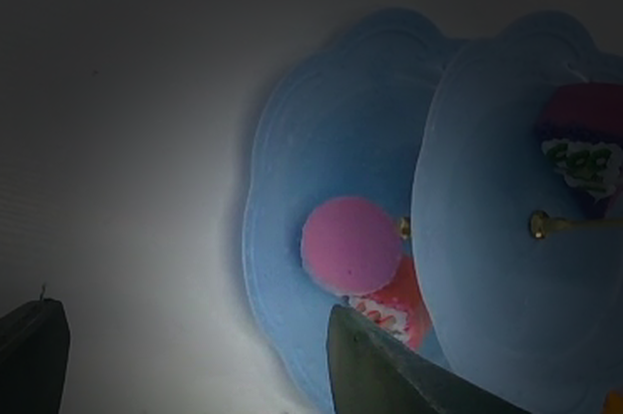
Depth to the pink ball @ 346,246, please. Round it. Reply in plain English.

The depth is 36 cm.

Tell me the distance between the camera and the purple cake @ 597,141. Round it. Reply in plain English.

30 cm or so.

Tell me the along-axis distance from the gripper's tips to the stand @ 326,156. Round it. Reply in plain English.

Roughly 20 cm.

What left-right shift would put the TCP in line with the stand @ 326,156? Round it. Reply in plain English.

From here, 7 cm to the right.

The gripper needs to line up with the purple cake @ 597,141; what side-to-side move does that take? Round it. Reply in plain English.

18 cm to the right, approximately.

